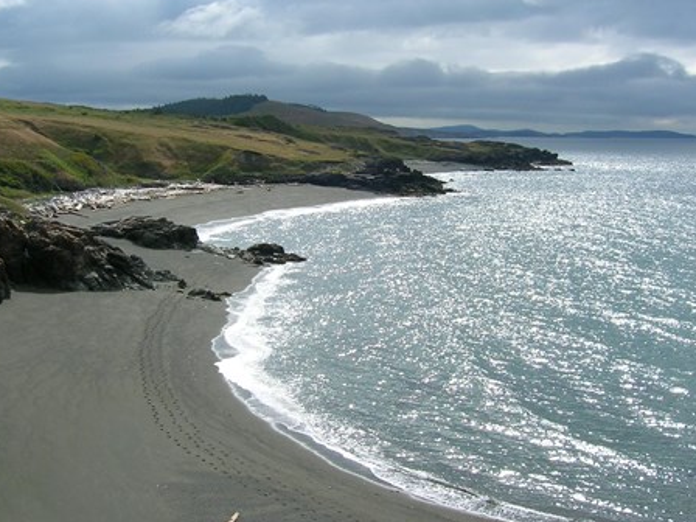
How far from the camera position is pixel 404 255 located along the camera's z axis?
66.8 m

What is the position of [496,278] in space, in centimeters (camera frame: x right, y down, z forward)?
(1040, 125, 5706)

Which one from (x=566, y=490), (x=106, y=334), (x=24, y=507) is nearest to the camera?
(x=24, y=507)

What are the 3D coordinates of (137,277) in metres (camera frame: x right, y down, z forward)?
(-12.15, 0.94, 46.54)

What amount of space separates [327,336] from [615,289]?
76.9 ft

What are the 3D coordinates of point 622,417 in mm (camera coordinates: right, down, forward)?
(9703, 5526, 28942)

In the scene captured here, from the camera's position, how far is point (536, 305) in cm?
4783

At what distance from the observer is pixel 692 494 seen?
23105 millimetres

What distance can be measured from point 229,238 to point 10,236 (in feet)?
97.2

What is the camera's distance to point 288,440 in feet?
83.3

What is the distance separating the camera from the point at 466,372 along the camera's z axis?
3355 centimetres

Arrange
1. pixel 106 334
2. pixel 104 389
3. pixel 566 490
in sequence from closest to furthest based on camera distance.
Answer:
pixel 566 490, pixel 104 389, pixel 106 334

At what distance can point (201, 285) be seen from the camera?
161ft

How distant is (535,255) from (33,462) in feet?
175

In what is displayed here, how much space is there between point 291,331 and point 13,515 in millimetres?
21601

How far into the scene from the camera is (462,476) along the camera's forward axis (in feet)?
76.6

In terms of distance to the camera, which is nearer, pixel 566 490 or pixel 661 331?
pixel 566 490

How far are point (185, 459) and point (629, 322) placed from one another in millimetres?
28675

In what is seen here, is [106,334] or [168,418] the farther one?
[106,334]

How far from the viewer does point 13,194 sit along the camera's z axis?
78.2 m

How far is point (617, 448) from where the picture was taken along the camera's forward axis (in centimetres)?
2611

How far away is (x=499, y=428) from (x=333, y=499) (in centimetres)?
810

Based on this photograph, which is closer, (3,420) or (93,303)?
(3,420)
